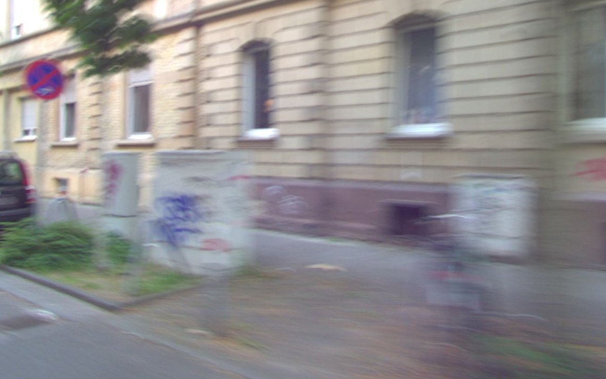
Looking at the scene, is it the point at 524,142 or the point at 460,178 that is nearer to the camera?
the point at 524,142

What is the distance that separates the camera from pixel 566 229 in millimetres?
6825

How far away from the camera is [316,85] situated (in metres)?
9.22

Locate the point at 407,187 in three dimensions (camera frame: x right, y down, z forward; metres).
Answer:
(1.59, -0.03, 8.22)

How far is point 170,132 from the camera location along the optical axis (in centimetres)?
1196

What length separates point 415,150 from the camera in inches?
324

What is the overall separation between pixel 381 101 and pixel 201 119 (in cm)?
448

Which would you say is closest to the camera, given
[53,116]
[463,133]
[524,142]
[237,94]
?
[524,142]

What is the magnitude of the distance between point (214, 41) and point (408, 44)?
4.14 meters

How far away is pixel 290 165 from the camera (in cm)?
964

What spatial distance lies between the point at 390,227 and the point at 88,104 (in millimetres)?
9525

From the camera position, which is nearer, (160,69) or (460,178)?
(460,178)

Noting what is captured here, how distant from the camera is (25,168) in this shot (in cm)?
913

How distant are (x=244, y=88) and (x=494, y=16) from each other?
16.5ft

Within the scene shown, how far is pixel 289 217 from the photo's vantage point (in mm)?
9577

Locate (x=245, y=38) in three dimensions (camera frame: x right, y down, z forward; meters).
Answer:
(-1.13, -2.88, 10.32)

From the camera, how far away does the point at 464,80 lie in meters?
7.69

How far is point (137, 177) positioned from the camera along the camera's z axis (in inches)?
325

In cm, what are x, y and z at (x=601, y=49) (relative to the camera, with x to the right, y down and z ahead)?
(393, -180, 704)

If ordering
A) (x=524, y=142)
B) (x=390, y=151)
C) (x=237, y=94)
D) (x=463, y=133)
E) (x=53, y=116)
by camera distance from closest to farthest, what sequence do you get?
1. (x=524, y=142)
2. (x=463, y=133)
3. (x=390, y=151)
4. (x=237, y=94)
5. (x=53, y=116)

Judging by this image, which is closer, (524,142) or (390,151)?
(524,142)

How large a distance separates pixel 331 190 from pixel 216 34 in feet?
13.6

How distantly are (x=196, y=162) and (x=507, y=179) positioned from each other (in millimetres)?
3974
